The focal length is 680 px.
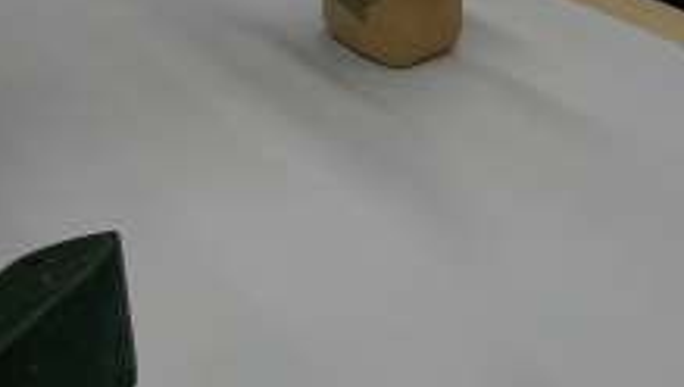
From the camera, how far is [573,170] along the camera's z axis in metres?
0.309

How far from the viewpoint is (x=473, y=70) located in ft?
1.259

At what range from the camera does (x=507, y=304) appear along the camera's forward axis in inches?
9.63

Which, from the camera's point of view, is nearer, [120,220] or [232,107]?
[120,220]

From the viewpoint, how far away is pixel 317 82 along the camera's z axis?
0.372m

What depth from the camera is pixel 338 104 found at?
1.164 ft

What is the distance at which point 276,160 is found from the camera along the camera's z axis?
12.41 inches

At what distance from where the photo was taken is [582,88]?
1.204 feet

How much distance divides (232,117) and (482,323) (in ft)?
0.558

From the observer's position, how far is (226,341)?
0.765ft

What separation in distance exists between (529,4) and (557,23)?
3.2 centimetres

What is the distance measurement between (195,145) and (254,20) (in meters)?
0.137

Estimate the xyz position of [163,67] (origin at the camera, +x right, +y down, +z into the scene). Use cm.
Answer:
(-9.7, -6.9, 38.5)

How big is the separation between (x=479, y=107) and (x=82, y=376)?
299 millimetres

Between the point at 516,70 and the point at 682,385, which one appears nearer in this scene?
the point at 682,385

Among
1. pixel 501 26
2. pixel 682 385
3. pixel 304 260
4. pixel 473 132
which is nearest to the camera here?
pixel 682 385

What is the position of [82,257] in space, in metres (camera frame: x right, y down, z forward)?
(-0.030, 0.008, 0.083)

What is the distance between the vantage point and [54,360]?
7.3cm

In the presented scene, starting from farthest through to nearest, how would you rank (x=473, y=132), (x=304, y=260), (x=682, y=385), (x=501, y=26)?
(x=501, y=26), (x=473, y=132), (x=304, y=260), (x=682, y=385)

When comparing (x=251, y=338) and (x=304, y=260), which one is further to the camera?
(x=304, y=260)

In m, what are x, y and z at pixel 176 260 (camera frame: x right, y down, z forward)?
(-0.062, 0.026, 0.264)

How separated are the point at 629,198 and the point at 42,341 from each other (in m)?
0.272
